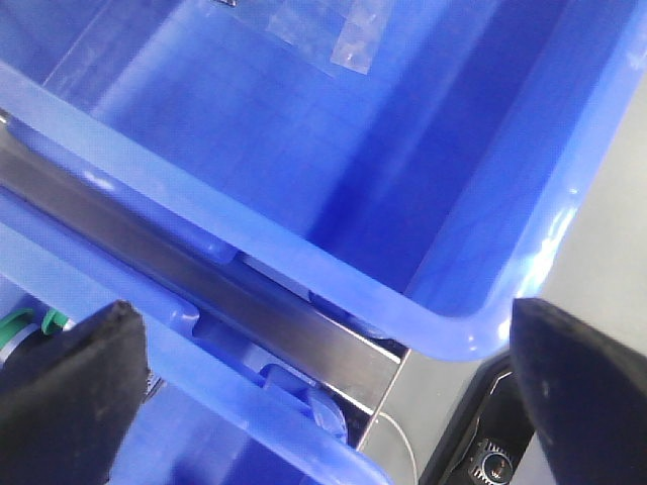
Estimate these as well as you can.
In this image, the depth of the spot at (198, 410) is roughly 0.316 m.
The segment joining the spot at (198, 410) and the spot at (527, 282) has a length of 0.226 m.
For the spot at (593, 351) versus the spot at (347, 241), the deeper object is the spot at (347, 241).
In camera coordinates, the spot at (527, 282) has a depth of 0.182 m.
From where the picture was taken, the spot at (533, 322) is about 0.089 m away.
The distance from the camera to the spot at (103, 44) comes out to 0.361 m.
